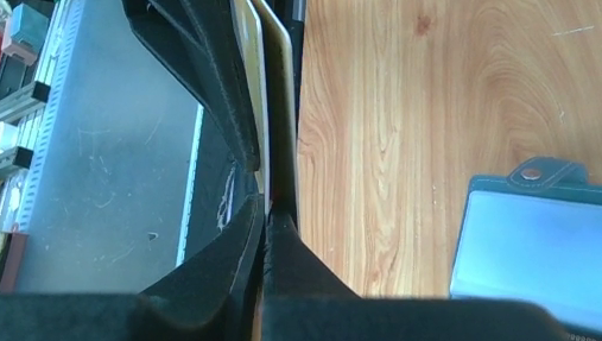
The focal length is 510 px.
Which one's nearer, the spot at pixel (x=168, y=209) or the spot at pixel (x=531, y=182)? spot at pixel (x=531, y=182)
Give me the depth of the spot at pixel (x=0, y=29). Report lengths in meters. 3.211
What's the z-distance of the spot at pixel (x=128, y=93) from the camera? Report lengths in meters. 0.624
How far is the spot at pixel (x=386, y=21) from me, looking through this camera? Report lengths in meters. 0.403
dist the spot at pixel (x=291, y=208) to the spot at pixel (x=531, y=182)? Report lengths in meters. 0.197
